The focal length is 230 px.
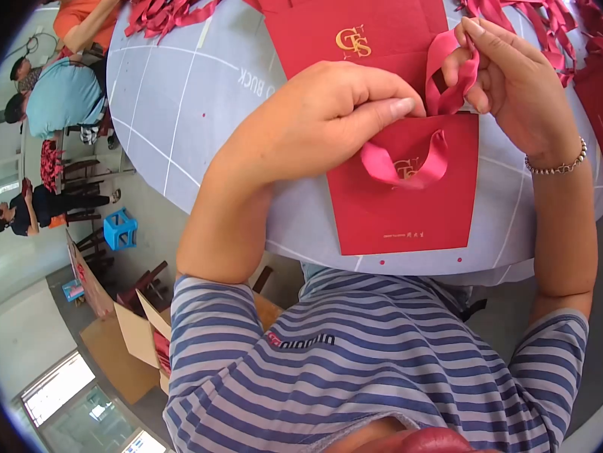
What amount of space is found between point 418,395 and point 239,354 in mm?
161

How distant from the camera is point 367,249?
22.9 cm

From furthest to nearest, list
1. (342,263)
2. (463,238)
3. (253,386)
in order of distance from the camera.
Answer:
(342,263) → (463,238) → (253,386)

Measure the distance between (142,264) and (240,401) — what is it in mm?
2371

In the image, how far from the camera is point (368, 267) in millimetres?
245

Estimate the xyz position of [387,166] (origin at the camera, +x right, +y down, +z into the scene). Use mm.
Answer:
(64, -45, 162)

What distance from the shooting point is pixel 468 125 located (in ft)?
0.444

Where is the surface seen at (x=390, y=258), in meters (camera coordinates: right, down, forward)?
(0.095, 0.034, 0.235)

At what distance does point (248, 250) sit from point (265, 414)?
0.527ft

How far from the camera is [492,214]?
184 mm

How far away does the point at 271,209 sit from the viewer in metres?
0.269

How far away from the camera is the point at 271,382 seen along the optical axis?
16.3 centimetres

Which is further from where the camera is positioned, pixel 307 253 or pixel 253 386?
pixel 307 253

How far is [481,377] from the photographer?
0.127 metres

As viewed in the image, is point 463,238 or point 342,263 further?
point 342,263

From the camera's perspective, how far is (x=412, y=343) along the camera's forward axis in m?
0.191

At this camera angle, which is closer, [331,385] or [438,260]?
[331,385]

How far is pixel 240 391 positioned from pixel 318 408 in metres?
0.064

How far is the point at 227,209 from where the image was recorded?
0.574 ft

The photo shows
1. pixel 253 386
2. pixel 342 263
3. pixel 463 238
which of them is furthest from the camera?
pixel 342 263

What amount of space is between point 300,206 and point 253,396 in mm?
194

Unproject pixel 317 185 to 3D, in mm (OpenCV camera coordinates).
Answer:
(17, -42, 239)

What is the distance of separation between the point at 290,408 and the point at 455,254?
0.718 feet
